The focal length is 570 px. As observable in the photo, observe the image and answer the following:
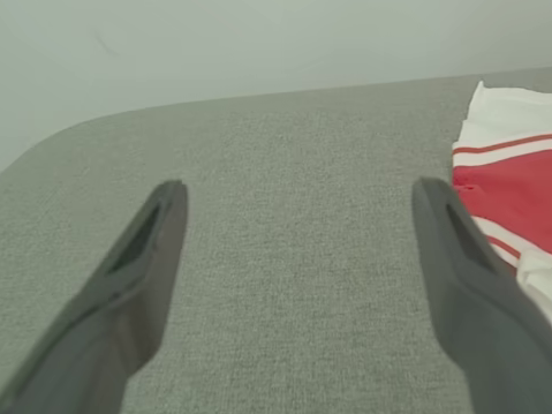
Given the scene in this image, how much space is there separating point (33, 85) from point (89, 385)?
2.395 ft

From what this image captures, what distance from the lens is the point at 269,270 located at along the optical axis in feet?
0.969

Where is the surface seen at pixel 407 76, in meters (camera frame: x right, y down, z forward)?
(0.159, -0.156, 0.663)

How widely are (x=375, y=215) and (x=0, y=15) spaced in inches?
22.84

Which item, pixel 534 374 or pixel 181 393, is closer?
pixel 534 374

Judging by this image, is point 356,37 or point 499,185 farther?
point 356,37

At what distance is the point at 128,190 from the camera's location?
399 mm

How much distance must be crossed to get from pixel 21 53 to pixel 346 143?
501mm

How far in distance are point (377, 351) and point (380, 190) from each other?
115 millimetres

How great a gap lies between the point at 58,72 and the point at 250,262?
0.519 meters

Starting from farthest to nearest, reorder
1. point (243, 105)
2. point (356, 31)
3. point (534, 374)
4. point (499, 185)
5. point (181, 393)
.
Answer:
point (356, 31) → point (243, 105) → point (499, 185) → point (181, 393) → point (534, 374)

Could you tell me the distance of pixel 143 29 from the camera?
666 mm

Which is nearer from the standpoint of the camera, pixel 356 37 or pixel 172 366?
pixel 172 366

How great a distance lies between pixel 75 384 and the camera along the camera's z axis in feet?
0.232

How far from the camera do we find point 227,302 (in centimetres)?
28.3

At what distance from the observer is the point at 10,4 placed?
2.185 feet

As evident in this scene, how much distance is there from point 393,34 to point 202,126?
294 mm

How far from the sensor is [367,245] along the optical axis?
0.295 m

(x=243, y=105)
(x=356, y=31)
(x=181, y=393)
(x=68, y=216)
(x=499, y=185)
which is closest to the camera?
(x=181, y=393)

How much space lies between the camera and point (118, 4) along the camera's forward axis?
653mm

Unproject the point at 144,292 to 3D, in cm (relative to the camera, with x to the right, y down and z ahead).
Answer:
(-1.9, 1.3, 8.5)

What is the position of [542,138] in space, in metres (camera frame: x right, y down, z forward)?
(0.167, -0.043, 0.345)

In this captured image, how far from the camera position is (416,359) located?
23.8 centimetres
